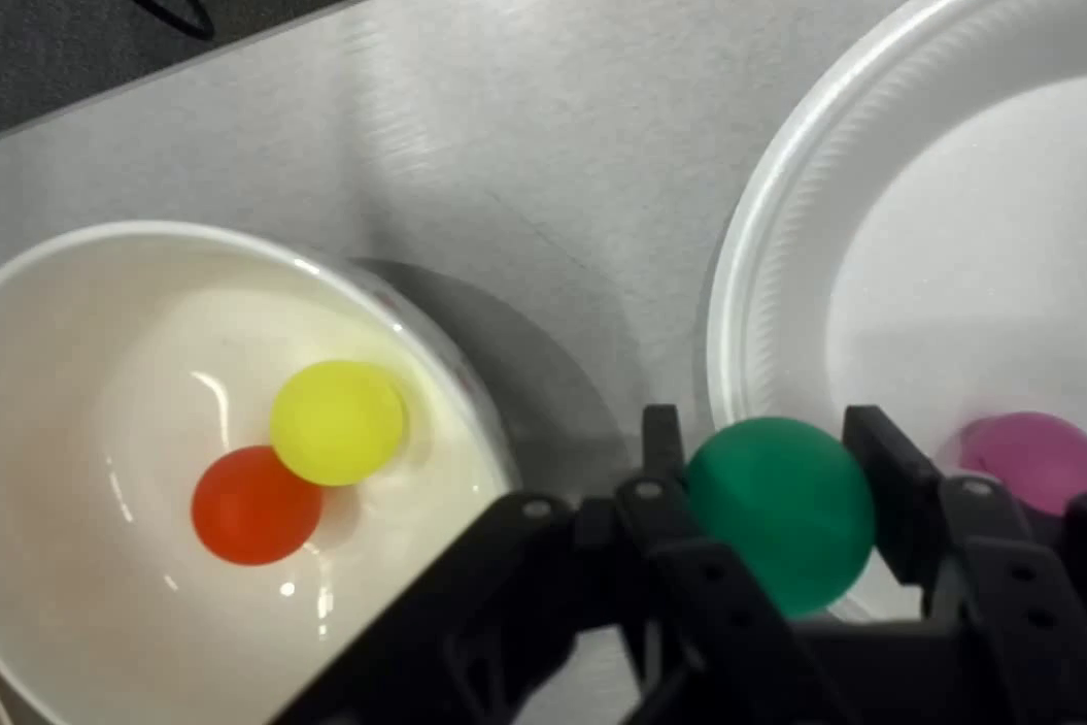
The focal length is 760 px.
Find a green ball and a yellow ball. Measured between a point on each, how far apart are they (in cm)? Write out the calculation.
Green ball: pixel (780, 513), depth: about 14.3 cm
Yellow ball: pixel (336, 423), depth: about 23.6 cm
Offset in the image plane: about 11.9 cm
Depth offset = 23.6 - 14.3 = 9.3 cm
Straight-line distance = sqrt(offset in the image plane^2 + depth offset^2) = sqrt(11.9^2 + 9.3^2) = 15.1 cm
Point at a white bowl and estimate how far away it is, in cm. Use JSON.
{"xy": [71, 395], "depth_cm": 24.3}
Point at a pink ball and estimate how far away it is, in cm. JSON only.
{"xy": [1035, 459], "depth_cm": 22.4}
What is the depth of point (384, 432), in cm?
24.2
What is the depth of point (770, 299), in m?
0.232
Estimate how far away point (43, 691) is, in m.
0.234
